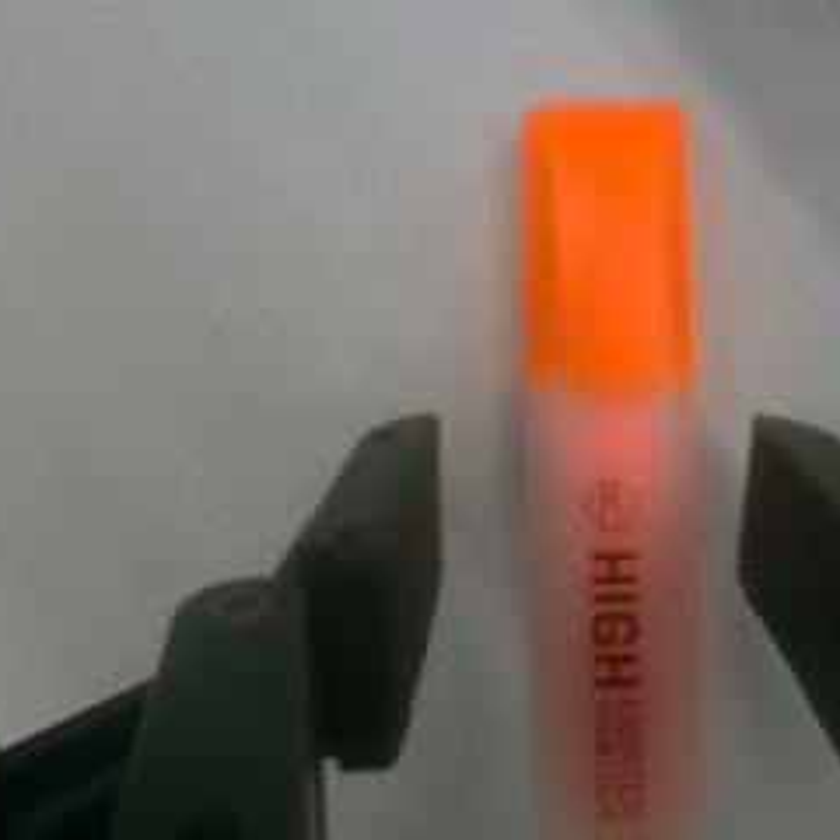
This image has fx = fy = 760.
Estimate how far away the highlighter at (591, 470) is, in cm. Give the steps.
Real size ≈ 2.4 cm
Edges: (527, 473), (699, 467)
Apparent size = √((699 − 527)² + (473 − 467)²) = 172 px
Distance from the camera = focal length × real size ÷ apparent size = 760 × 2.4 ÷ 172 = 10.6 cm
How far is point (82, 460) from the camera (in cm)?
12.0
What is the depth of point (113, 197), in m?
0.120
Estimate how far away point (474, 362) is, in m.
0.120
